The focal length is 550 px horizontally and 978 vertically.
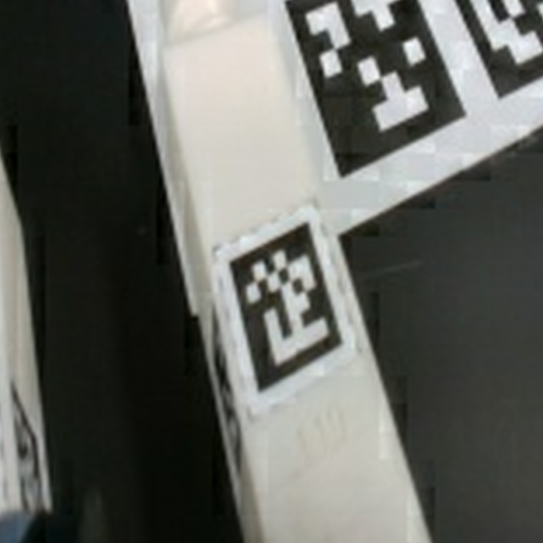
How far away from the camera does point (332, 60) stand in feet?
0.615

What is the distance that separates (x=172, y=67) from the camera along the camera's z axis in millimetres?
142

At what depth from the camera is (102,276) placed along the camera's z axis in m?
0.156

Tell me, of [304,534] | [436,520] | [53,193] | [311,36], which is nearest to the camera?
[304,534]

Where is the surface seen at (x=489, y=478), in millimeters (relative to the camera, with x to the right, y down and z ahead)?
(57, 31, 142)

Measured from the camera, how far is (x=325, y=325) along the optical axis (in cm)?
12.0

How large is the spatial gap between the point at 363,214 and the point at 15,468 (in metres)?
0.102

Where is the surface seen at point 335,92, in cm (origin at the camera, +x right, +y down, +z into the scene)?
(2.2, -3.4, 18.3)

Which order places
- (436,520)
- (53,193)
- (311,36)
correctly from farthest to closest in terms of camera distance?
1. (311,36)
2. (53,193)
3. (436,520)

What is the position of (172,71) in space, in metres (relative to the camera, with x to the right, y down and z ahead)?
(-0.025, -0.029, 0.141)

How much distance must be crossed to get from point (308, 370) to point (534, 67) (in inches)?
4.95

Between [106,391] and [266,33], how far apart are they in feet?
0.222

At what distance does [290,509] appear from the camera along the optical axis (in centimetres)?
10.7

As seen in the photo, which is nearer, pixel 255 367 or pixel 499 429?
pixel 255 367

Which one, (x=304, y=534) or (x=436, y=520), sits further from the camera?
(x=436, y=520)

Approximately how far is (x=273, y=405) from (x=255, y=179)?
3.4 cm

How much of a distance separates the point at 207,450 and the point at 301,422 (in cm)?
3.8

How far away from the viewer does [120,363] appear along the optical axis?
0.148 m

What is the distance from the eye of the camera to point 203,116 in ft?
0.450

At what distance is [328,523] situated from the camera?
0.347 feet

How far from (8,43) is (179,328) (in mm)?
84

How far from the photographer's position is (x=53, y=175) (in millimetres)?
167

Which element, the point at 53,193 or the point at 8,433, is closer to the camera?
the point at 8,433
